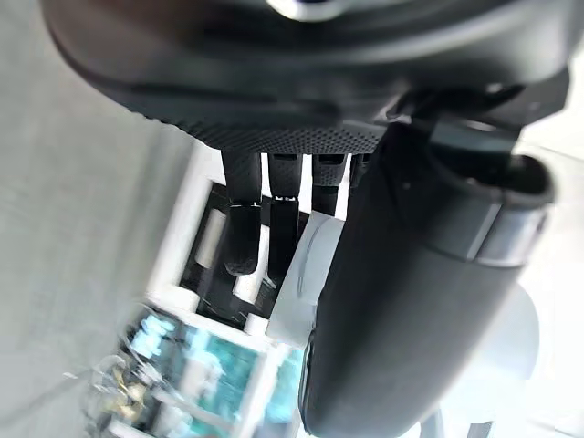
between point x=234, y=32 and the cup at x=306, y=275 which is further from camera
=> the cup at x=306, y=275
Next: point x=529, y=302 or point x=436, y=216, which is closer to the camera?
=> point x=436, y=216
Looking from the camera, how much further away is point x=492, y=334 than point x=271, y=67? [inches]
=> 2.5 inches
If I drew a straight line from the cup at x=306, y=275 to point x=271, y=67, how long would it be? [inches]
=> 3.7 inches
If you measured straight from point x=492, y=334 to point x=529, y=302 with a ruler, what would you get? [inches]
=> 0.8 inches
